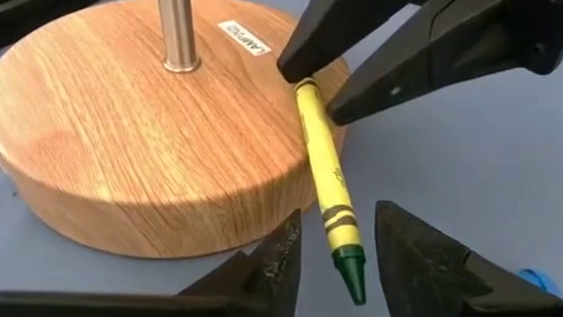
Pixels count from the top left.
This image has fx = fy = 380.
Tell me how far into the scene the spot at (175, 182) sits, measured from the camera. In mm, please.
114 mm
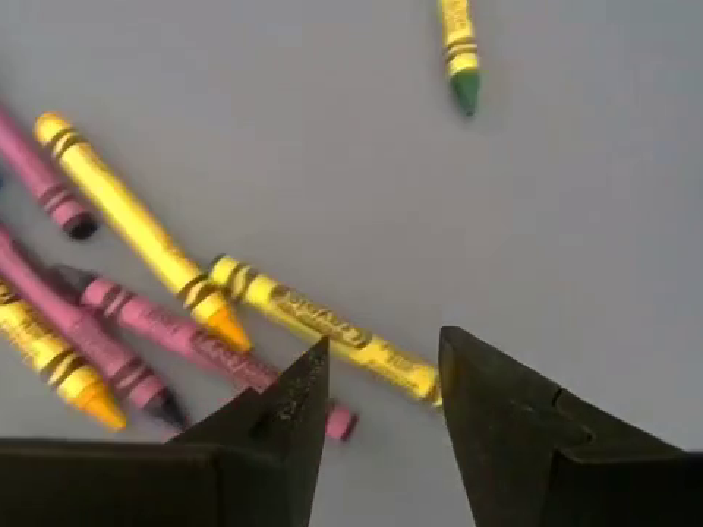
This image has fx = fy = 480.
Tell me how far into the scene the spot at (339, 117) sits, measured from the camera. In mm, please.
151 mm
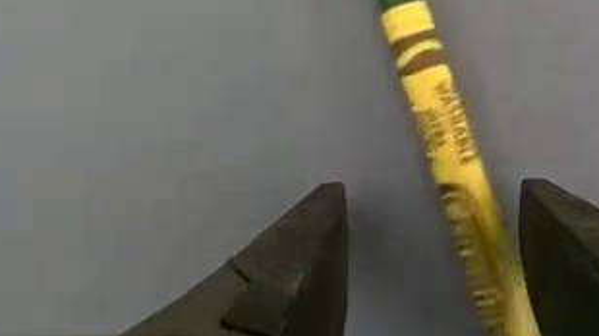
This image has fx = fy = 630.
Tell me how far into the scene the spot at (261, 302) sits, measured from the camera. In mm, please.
67 mm
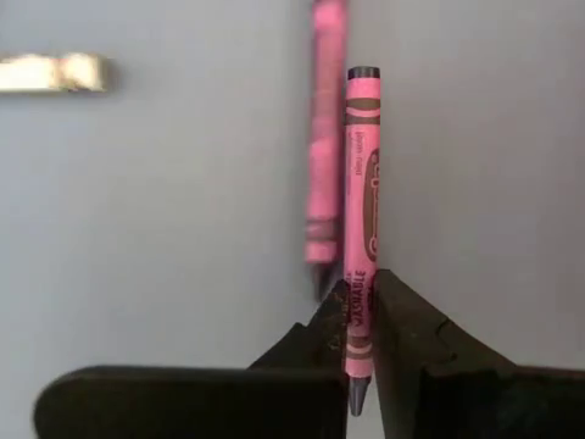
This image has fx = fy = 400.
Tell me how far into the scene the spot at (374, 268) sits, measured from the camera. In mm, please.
100 mm
